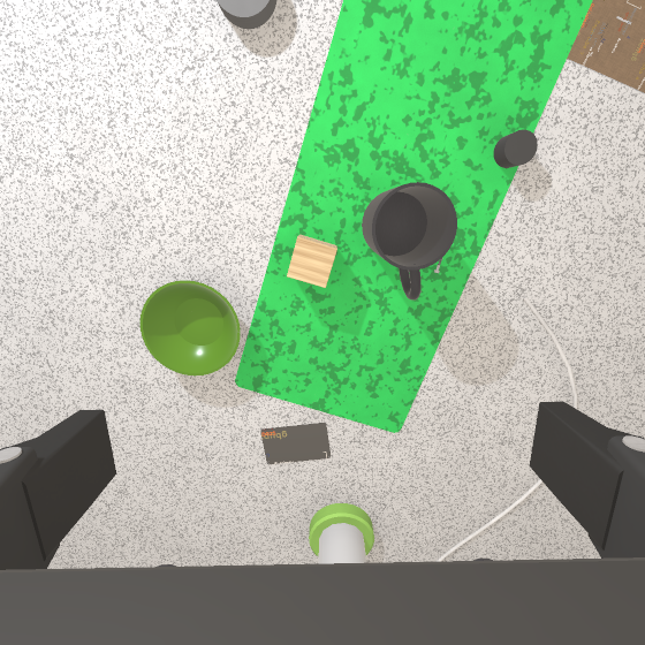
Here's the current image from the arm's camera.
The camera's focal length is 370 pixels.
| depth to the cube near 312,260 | 37.1 centimetres. |
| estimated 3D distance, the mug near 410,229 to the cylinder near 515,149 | 12.1 centimetres. |
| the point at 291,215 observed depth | 39.9 centimetres. |
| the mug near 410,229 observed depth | 39.8 centimetres. |
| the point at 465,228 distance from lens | 40.1 centimetres. |
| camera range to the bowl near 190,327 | 43.2 centimetres. |
